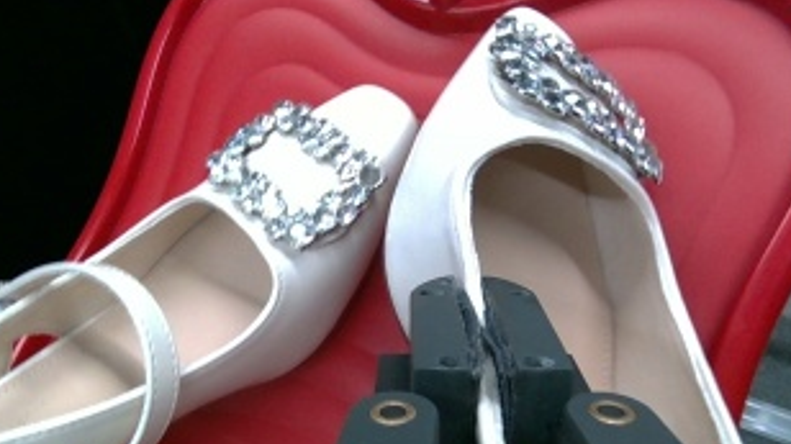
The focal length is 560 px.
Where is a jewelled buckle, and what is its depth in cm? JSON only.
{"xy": [301, 227], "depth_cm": 17.1}
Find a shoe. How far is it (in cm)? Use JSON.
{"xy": [229, 275], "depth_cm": 20.6}
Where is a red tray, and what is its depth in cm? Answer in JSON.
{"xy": [738, 65], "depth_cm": 18.1}
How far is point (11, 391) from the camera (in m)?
0.182
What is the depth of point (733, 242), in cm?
17.1
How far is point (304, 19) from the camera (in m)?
0.244
